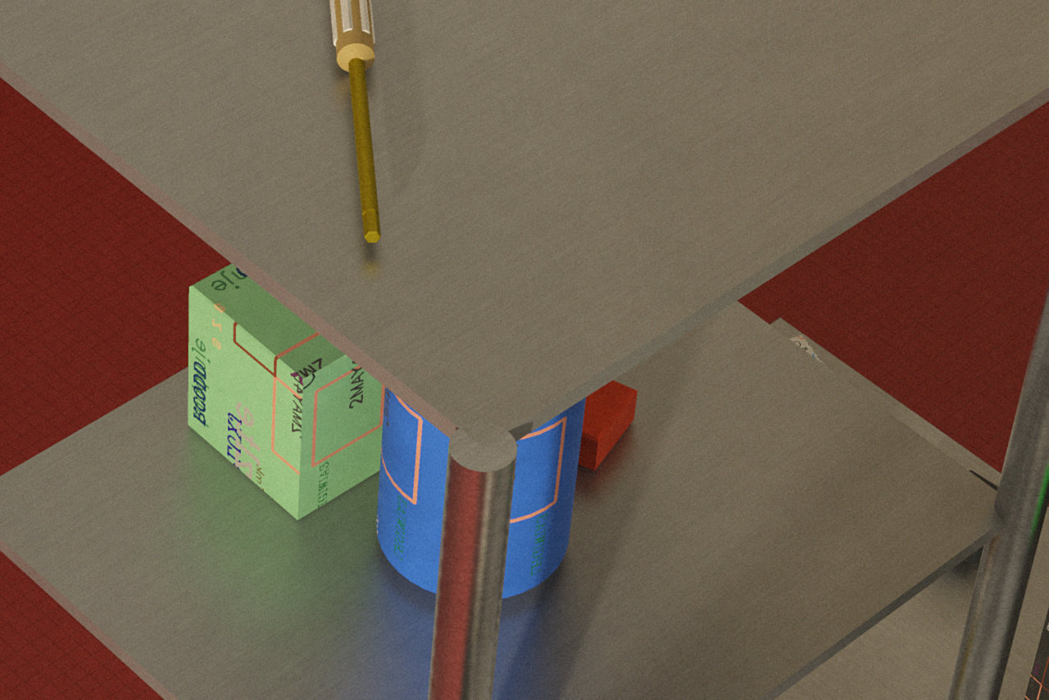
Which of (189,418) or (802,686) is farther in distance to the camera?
(802,686)

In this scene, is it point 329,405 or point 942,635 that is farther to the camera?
point 942,635

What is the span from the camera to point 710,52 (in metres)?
1.138

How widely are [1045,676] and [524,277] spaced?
1.578 feet

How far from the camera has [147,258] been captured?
304.0 centimetres

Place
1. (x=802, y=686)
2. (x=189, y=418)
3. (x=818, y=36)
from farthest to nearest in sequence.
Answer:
1. (x=802, y=686)
2. (x=189, y=418)
3. (x=818, y=36)

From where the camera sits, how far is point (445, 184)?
3.551 ft

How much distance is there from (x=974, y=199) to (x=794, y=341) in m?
1.584

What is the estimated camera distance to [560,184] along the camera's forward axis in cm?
108.6

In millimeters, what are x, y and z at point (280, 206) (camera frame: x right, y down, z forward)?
(-75, -44, 1069)

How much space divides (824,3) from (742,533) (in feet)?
0.767

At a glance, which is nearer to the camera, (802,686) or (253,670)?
(253,670)

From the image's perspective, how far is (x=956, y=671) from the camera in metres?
1.387

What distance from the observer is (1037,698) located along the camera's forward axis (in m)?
1.464

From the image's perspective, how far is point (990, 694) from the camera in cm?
138.7

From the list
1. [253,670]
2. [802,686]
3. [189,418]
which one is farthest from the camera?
[802,686]

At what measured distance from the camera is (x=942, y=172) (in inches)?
126.00

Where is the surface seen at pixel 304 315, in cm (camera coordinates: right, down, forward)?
(-6.6, -1.0, 104.2)

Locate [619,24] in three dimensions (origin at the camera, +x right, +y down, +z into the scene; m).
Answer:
(0.031, -0.107, 1.145)

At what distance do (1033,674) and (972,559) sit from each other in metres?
0.166

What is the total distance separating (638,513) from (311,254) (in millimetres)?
290

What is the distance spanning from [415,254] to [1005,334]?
2.044m

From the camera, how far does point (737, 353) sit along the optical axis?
137.4 cm
